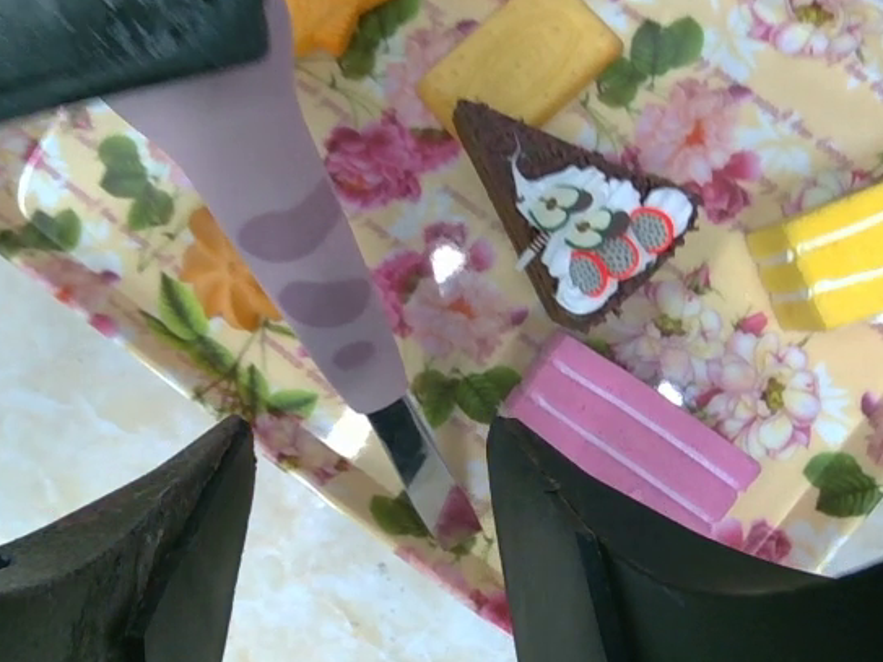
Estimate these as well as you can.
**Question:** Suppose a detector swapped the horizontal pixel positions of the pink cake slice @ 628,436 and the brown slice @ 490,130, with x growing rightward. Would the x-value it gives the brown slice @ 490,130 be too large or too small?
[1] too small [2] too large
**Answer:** 2

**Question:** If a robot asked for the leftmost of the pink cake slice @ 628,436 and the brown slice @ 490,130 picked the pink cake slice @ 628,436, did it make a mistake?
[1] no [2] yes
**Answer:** 2

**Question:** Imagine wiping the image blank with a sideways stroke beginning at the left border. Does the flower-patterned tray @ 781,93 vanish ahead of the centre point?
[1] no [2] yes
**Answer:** 1

